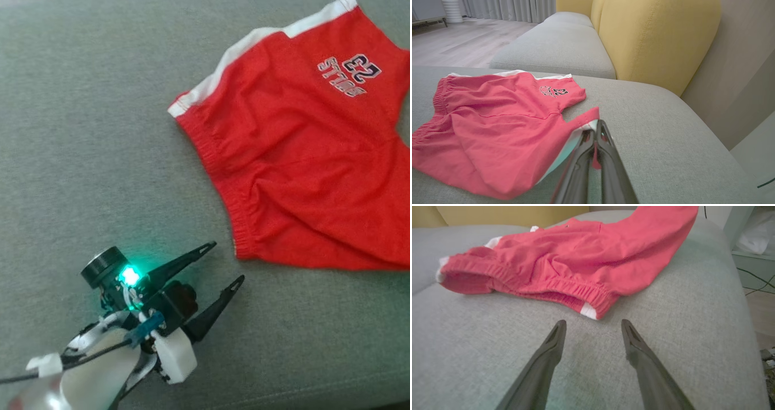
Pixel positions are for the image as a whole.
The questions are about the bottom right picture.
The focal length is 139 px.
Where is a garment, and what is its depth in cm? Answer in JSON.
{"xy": [570, 291], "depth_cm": 12.0}
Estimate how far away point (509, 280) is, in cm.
14.1
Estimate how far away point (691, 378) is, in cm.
9.8
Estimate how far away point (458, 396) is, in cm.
9.0
